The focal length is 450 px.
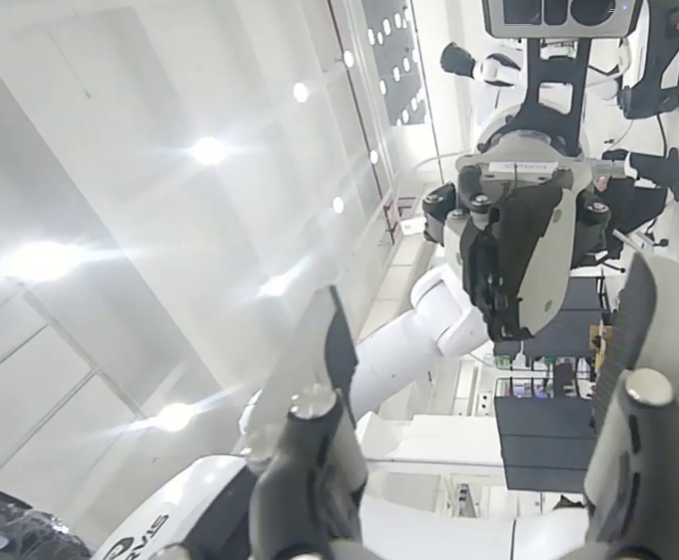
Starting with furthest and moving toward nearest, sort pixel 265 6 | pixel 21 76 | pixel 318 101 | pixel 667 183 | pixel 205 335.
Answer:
pixel 318 101 → pixel 265 6 → pixel 205 335 → pixel 21 76 → pixel 667 183

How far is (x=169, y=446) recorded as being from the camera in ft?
17.259

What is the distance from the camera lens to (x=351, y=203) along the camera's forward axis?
7537 millimetres

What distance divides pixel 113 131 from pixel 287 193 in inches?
80.69

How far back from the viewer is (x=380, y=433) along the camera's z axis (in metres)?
6.554

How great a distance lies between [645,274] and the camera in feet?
0.276

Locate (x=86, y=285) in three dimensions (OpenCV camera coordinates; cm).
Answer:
(-210.0, 4.8, 484.7)

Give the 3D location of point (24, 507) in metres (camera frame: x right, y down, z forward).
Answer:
(-0.334, 0.258, 0.639)

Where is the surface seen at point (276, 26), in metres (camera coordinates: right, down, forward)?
(-0.724, -3.369, 6.386)

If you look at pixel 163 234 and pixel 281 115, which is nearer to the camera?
pixel 163 234

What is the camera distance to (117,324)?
5.021 meters

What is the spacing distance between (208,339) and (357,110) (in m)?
4.531

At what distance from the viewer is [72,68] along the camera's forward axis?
4729mm

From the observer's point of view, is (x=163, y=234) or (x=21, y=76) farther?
(x=163, y=234)

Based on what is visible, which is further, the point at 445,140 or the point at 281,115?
the point at 445,140

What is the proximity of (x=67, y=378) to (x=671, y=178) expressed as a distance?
5040 millimetres

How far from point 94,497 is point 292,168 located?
414.4 cm

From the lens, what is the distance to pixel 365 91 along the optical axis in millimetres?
7689

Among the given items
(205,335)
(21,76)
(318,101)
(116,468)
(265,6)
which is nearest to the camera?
(21,76)

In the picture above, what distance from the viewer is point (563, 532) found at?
1.115 ft

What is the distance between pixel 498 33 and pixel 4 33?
519.1cm

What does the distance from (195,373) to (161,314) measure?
75.2 centimetres

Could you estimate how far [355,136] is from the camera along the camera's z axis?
772.3cm
